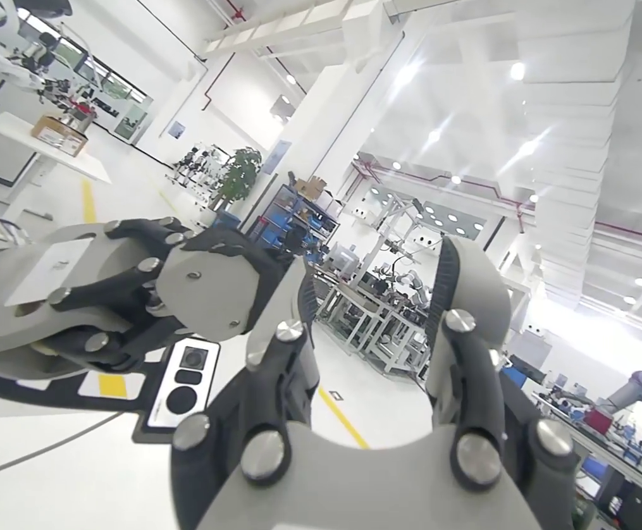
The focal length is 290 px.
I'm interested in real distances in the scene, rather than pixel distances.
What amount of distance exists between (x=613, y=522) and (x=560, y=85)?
29.959 ft

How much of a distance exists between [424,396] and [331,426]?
2538 mm

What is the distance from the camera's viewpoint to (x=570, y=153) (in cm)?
774.4

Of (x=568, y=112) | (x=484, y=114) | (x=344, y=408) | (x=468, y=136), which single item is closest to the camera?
(x=344, y=408)

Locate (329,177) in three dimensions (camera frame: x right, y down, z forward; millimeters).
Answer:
(272, -2040, 6547)

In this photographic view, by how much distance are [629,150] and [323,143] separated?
9.266 m

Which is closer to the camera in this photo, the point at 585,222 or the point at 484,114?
the point at 484,114

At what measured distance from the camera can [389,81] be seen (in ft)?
21.248

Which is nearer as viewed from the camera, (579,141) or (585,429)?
(585,429)

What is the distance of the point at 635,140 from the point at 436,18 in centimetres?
665.4

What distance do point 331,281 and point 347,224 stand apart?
6.867 meters

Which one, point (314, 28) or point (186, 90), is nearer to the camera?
point (314, 28)

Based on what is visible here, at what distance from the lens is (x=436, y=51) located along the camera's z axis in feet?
25.106

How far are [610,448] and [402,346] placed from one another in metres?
2.342

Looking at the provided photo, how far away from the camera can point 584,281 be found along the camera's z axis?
34.366 ft

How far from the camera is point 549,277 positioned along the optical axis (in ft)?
37.173

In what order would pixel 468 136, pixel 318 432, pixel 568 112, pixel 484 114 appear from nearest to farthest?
pixel 318 432 < pixel 568 112 < pixel 484 114 < pixel 468 136

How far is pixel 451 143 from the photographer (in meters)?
10.192

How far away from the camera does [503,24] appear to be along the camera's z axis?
20.662 feet

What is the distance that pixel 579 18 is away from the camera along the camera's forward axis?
16.079 ft

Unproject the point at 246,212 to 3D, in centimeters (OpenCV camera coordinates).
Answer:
(-143.6, -108.8, 614.5)

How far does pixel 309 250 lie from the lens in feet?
18.466

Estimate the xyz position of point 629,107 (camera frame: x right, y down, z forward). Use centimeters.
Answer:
(811.4, -417.7, 590.7)
